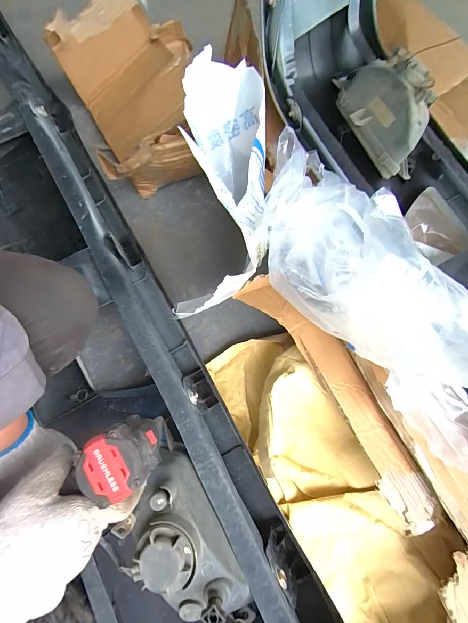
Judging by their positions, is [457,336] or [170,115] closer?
[457,336]

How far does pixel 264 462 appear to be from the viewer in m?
0.398

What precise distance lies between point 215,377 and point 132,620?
0.318 metres

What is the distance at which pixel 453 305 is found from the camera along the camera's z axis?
0.952 feet

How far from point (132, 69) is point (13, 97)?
25.3 cm

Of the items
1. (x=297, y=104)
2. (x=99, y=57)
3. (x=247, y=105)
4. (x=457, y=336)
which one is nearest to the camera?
(x=457, y=336)

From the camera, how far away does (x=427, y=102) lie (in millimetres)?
541

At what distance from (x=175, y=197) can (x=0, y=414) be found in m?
0.499

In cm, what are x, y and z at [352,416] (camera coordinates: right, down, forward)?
(15.7, 14.0, 41.0)

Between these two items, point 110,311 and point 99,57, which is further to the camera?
point 99,57

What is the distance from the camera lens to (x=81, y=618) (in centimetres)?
34.9

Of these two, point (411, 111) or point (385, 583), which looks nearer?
point (385, 583)

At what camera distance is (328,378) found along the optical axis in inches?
16.79

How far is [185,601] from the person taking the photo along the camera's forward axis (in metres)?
0.316

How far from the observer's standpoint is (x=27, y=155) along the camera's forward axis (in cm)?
61.5

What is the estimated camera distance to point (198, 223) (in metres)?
0.626

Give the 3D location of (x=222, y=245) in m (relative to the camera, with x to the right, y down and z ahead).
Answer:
(-0.024, -0.129, 0.608)

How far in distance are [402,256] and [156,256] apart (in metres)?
0.438

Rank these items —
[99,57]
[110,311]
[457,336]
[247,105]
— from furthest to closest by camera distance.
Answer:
[99,57]
[110,311]
[247,105]
[457,336]

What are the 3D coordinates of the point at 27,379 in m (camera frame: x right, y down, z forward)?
(-0.204, 0.067, 0.307)

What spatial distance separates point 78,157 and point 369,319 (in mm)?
619

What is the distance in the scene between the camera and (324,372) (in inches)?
16.93

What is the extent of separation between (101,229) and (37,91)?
396 mm
